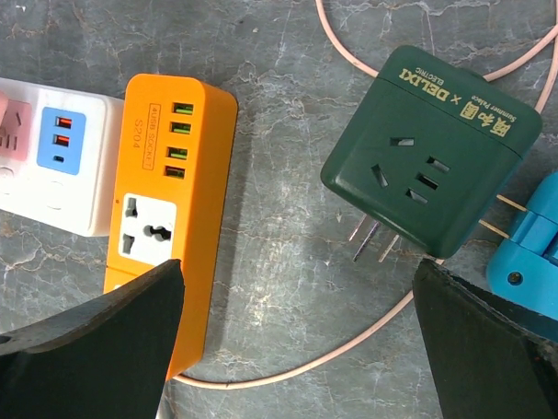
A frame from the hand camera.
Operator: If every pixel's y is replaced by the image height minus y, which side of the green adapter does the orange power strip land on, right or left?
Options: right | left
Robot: left
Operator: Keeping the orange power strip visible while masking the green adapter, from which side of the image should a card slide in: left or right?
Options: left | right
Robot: right
